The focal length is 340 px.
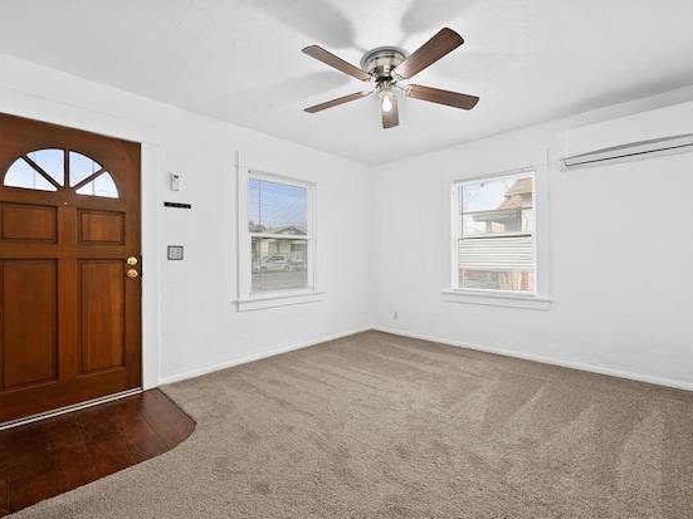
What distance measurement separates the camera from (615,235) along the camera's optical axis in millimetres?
3208

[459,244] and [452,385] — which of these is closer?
[452,385]

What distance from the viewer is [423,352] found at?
4055mm

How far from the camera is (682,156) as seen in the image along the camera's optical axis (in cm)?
286

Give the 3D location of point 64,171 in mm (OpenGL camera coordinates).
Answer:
(-2156, 673, -2623)

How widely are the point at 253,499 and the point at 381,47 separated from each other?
272cm

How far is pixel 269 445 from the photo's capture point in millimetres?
2108

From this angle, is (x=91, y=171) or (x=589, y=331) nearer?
(x=91, y=171)

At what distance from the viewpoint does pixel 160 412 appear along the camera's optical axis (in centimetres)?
259

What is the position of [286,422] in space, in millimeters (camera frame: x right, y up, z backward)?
(-419, -1138, -2384)

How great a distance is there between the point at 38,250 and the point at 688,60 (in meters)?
4.93

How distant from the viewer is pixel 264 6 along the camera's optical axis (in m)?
1.90

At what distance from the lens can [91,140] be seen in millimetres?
2738

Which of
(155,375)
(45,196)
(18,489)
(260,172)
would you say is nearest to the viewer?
(18,489)

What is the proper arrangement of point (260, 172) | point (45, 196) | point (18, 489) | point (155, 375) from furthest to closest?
point (260, 172)
point (155, 375)
point (45, 196)
point (18, 489)

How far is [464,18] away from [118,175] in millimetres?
2836

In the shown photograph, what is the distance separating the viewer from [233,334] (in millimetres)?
3644

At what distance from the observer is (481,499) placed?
1.63 meters

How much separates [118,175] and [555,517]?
3645mm

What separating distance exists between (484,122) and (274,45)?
7.66 feet

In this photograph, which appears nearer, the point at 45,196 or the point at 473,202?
the point at 45,196

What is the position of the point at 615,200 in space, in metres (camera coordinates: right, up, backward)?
(2.53, 0.55, -3.19)

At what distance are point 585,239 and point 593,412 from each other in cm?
169
